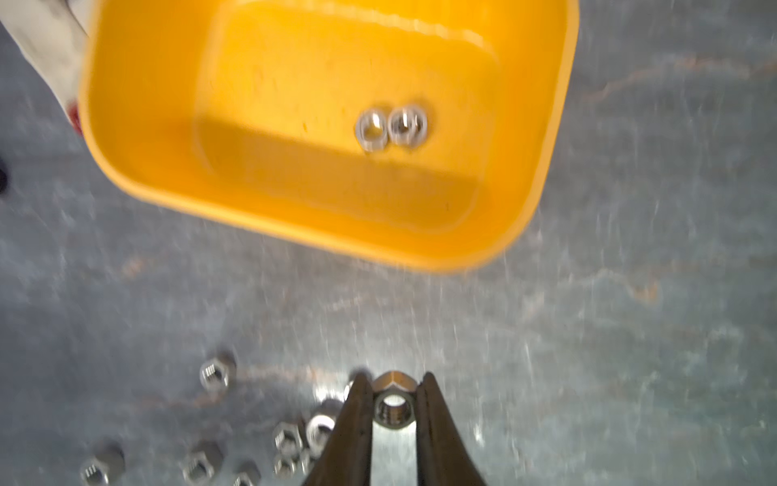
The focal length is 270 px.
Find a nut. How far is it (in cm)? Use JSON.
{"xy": [101, 470], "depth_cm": 21.3}
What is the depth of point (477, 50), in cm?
18.8
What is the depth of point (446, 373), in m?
0.195
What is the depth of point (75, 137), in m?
0.211
